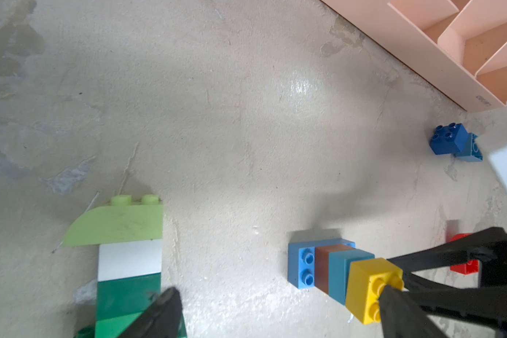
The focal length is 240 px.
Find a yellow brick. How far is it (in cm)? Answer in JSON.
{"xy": [374, 274], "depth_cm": 15.1}
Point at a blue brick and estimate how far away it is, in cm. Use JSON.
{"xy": [449, 138], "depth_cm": 30.6}
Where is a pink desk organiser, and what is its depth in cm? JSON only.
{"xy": [434, 3], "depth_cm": 24.2}
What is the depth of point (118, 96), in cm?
16.6
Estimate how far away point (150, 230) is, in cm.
14.2
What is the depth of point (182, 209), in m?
0.179
